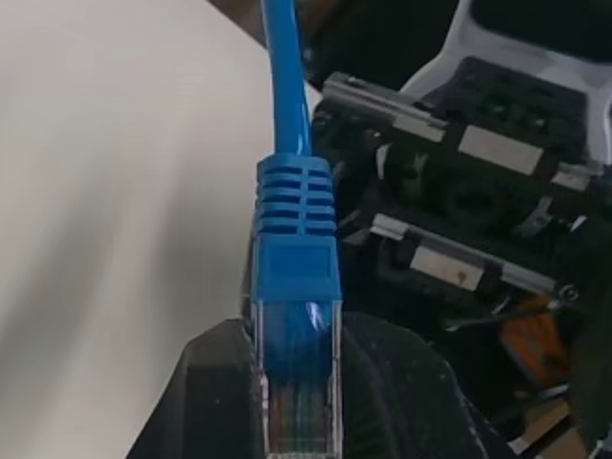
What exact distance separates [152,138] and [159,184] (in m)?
0.040

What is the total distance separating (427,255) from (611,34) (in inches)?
2.58

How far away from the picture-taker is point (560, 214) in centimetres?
18.8

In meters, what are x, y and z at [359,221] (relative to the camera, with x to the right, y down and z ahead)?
(0.014, -0.002, 0.197)

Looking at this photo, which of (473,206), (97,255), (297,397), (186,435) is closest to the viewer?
(186,435)

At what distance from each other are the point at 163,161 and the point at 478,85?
0.275 meters

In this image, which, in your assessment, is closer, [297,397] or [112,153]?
[297,397]

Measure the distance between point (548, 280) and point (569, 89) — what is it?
0.046 m

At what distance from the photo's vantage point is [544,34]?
0.592ft

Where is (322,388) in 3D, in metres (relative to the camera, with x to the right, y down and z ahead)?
(0.002, 0.020, 0.094)

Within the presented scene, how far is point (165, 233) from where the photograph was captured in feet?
1.270

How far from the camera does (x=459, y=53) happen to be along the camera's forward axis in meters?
0.192

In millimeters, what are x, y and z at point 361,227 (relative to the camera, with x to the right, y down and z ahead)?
(14, 0, 199)

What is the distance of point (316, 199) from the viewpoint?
0.342 feet

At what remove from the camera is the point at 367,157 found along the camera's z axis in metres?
0.199

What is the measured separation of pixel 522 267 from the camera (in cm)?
19.0

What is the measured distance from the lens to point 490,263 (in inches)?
7.53

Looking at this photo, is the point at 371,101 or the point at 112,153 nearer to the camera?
the point at 371,101

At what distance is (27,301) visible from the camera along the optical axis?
0.290 meters

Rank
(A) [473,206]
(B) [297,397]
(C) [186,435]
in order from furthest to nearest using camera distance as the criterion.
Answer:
1. (A) [473,206]
2. (B) [297,397]
3. (C) [186,435]

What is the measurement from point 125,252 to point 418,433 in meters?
0.301

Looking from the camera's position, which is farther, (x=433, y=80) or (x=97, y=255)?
(x=97, y=255)

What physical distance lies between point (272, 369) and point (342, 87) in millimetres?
118
